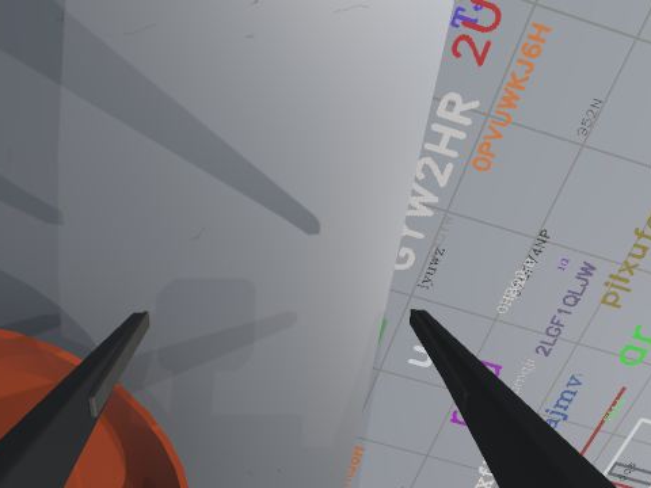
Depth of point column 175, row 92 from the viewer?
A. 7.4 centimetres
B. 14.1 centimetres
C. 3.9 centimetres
B. 14.1 centimetres
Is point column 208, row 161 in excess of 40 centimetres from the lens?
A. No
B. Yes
A. No
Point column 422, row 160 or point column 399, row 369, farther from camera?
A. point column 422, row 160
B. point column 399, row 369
B. point column 399, row 369
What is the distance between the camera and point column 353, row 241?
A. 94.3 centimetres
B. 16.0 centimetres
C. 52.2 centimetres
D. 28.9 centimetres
B. 16.0 centimetres
